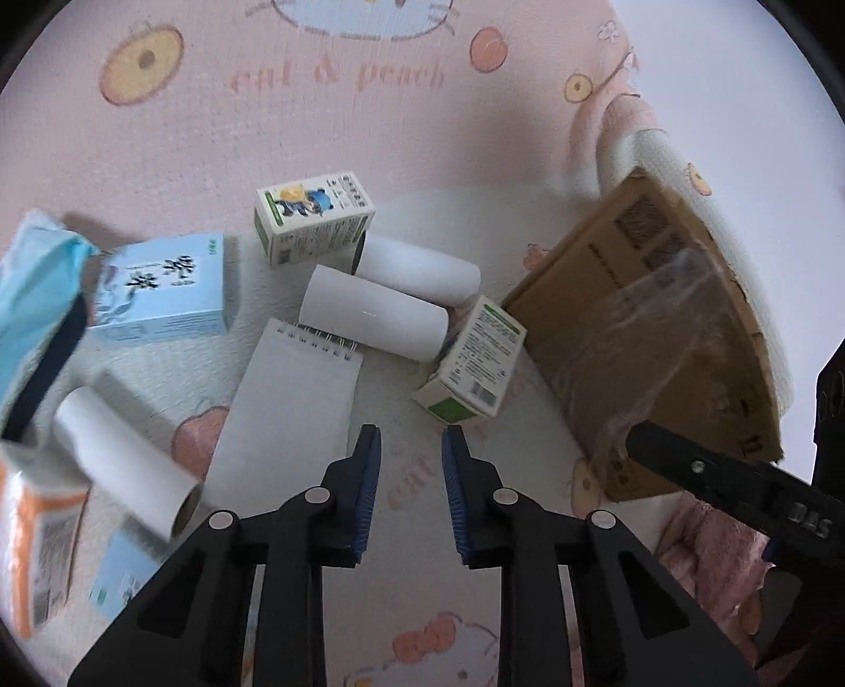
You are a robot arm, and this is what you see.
- Pushing the notepad leftward: does that bring it nearer the image centre?
= no
- From the middle of the image, which direction, right or left, should a sideways sweep go so that it reaches the border having never met the notepad?
= right
